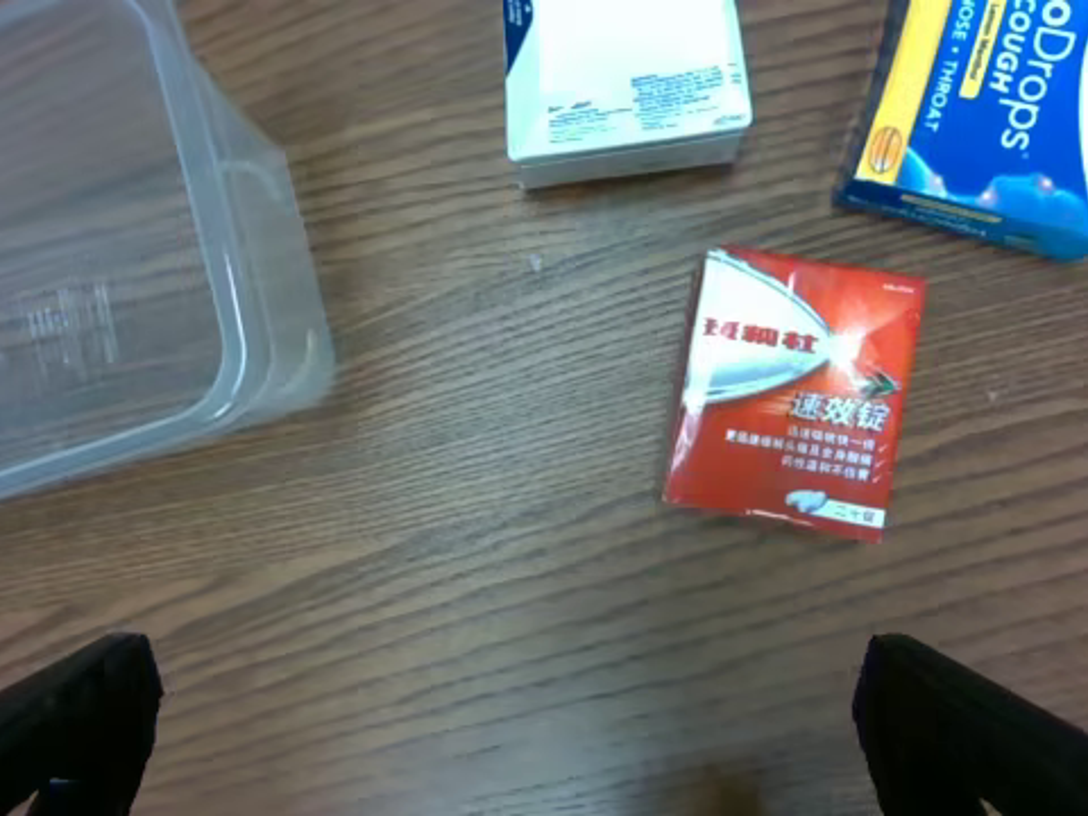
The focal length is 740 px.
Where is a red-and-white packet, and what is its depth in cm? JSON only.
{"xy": [803, 338], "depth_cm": 24.0}
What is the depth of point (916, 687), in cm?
8.0
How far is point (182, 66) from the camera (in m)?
0.203
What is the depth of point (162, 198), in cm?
30.7
